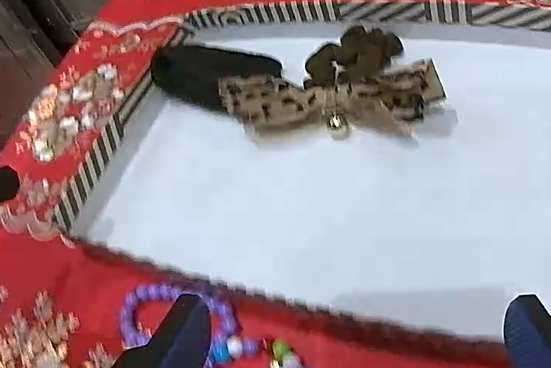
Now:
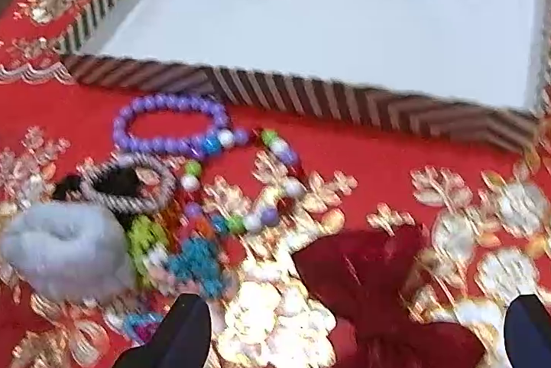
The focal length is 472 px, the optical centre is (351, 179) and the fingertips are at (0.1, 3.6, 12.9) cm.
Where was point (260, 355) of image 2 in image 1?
out of view
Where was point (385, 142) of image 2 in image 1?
[405, 358]
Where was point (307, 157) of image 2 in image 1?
out of view
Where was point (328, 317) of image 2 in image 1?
out of view
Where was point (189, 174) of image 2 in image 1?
out of view
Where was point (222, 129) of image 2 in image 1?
[230, 337]
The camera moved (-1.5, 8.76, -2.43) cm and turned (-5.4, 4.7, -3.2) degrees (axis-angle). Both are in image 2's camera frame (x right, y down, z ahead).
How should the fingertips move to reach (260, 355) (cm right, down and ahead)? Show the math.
Same point in image 1: out of view, so can't triangulate
Depth: about 20.6 cm
Right of the camera: about -4.2 cm
Down from the camera: about 8.2 cm
From the fingertips = (right, down, depth) - fingertips = (-4.2, 8.2, 20.6) - (0.1, 3.6, 12.9) = (-4.3, 4.6, 7.7) cm
Between the fingers? no
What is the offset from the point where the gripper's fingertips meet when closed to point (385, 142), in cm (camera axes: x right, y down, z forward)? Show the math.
Same point in image 1: (405, 358)
Lens distortion: small
Without the rotation = (405, 358) rotated by (5.4, -4.7, 3.2) degrees = (357, 310)
Disparity in y = 310 - 142 = 168 px
Pixels from centre = 310 - 179 = 131 px
Depth = (focal length * move down - pixels from centre * move ahead) / disparity = (472 * 8.76 - 131 * (-2.43)) / 168 = (4134.72 - (-318.33)) / 168 = 4453.05 / 168 = 26.5 cm
Right of the camera = (x - centre x) * depth / focal length = (385 - 351) * 26.5 / 472 = 1.9 cm
Down from the camera = (y - centre y) * depth / focal length = (142 - 179) * 26.5 / 472 = -2.1 cm
From the fingertips = (right, down, depth) - fingertips = (1.9, -2.1, 26.5) - (0.1, 3.6, 12.9) = (1.8, -5.7, 13.6) cm
Between the fingers? no
